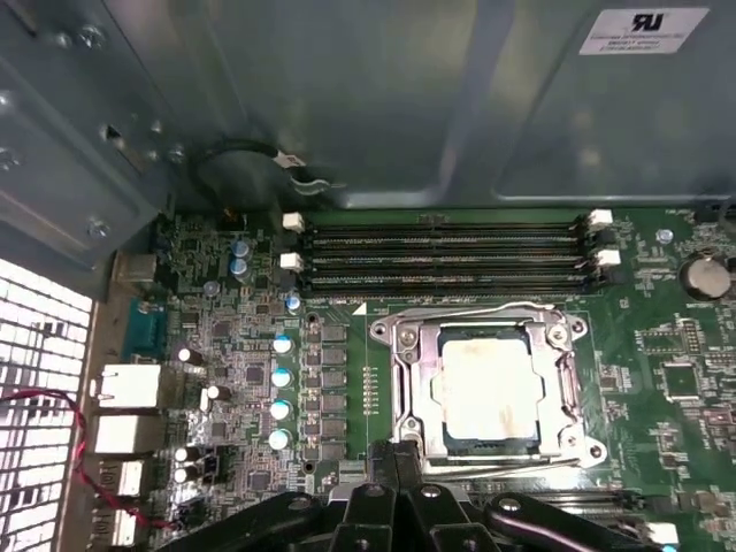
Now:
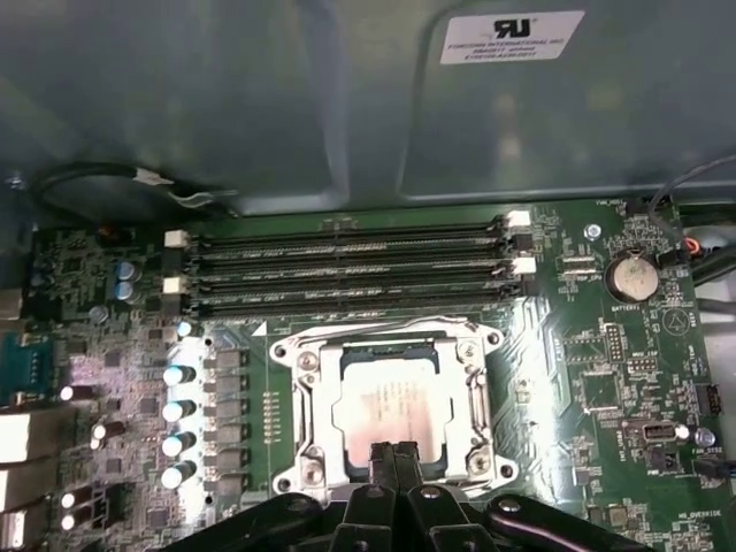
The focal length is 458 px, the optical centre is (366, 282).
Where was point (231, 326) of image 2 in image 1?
[334, 304]
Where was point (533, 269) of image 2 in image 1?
[617, 261]
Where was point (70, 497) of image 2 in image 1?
[183, 452]
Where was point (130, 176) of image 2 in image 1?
[271, 156]
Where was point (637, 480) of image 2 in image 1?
[723, 468]
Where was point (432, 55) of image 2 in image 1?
[575, 45]
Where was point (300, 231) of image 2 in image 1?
[398, 224]
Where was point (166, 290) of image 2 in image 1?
[283, 264]
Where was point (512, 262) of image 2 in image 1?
[597, 255]
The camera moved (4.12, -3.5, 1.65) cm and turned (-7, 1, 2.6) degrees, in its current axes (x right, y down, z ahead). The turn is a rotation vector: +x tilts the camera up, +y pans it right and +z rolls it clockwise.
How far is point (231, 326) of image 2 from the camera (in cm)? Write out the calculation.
Match in image 1: (334, 304)
Lens distortion: small
Corrected for the turn = (334, 304) rotated by (7, -1, -2.6) degrees = (326, 250)
Disparity in x = 326 - 231 = 95 px
Pixels from centre = 326 - 366 = -40 px
Depth = (focal length × move right - pixels from centre × move ahead) / disparity = (458 × 4.12 - (-40) × 1.65) / 95 = (1886.96 - (-66)) / 95 = 1952.96 / 95 = 20.6 cm
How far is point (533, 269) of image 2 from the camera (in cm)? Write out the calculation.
Match in image 1: (617, 261)
Lens distortion: small
Corrected for the turn = (617, 261) rotated by (7, -1, -2.6) degrees = (608, 193)
Disparity in y = 193 - 269 = -76 px
Pixels from centre = 193 - 282 = -89 px
Depth = (focal length × move down - pixels from centre × move ahead) / disparity = (458 × (-3.5) - (-89) × 1.65) / (-76) = (-1603 - (-146.85)) / (-76) = -1456.15 / (-76) = 19.2 cm
